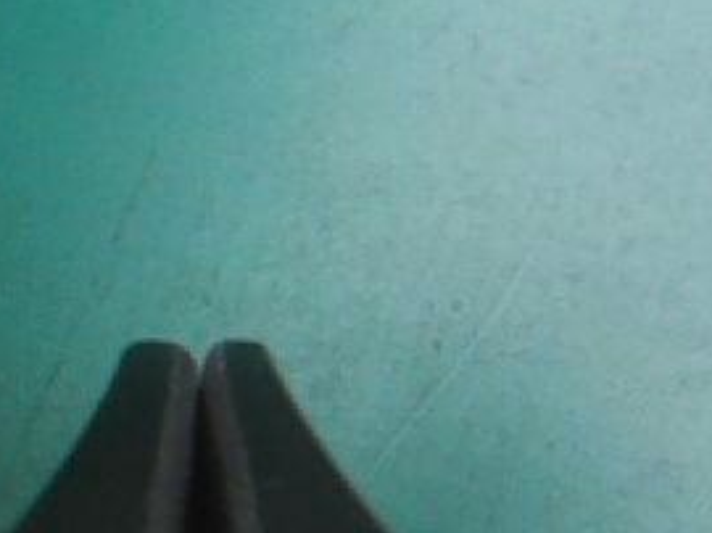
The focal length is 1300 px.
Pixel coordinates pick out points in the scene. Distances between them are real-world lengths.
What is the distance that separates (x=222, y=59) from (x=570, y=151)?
3.37 inches

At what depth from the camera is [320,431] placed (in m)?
0.306

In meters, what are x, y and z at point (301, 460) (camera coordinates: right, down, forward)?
(-0.004, 0.014, 0.099)

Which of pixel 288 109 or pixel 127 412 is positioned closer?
pixel 127 412

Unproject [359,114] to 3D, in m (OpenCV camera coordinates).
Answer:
(0.001, -0.036, 0.314)

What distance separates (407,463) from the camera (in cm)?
30.3

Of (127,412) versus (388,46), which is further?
(388,46)

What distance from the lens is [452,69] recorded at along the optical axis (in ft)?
1.028

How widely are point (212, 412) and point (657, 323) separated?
211 mm

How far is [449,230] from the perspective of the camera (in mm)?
308

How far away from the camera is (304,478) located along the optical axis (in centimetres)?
9.6

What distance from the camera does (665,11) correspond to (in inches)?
12.20

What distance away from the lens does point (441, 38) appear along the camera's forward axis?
314 millimetres

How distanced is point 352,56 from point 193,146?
0.044 m

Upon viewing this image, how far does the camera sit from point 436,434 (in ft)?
0.995

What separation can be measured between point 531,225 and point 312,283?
0.052 m

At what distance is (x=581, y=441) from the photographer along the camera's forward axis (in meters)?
0.300

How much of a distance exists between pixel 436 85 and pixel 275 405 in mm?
214

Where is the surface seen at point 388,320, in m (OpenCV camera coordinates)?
(0.007, 0.012, 0.307)

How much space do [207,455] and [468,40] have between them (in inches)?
8.93
